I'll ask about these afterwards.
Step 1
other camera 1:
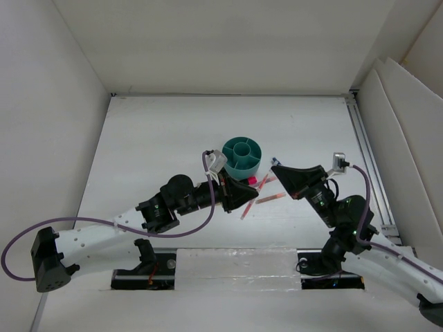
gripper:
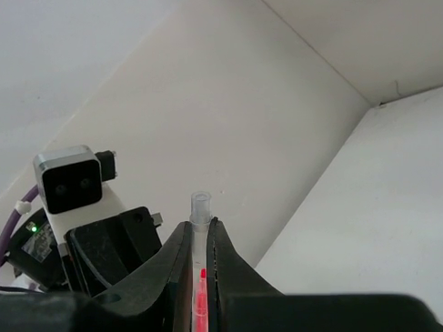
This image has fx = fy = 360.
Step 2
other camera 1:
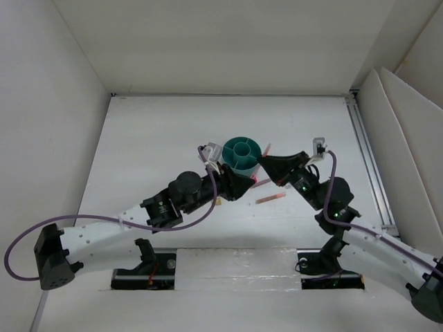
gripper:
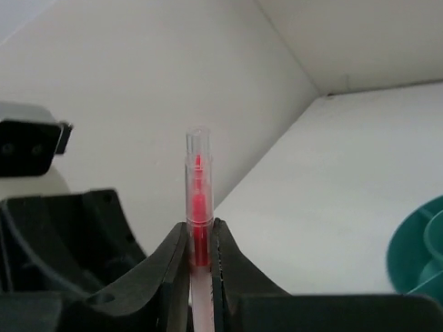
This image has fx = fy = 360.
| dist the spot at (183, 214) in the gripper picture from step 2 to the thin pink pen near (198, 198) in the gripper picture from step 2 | 731 mm. |
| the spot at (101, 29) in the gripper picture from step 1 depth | 841 mm. |
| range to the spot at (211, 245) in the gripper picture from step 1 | 110 mm. |
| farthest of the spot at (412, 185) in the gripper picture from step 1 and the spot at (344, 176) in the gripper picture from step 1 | The spot at (344, 176) in the gripper picture from step 1. |
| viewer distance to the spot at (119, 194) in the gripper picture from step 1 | 814 mm. |
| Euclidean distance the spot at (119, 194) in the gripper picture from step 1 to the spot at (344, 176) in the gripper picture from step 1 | 511 mm. |
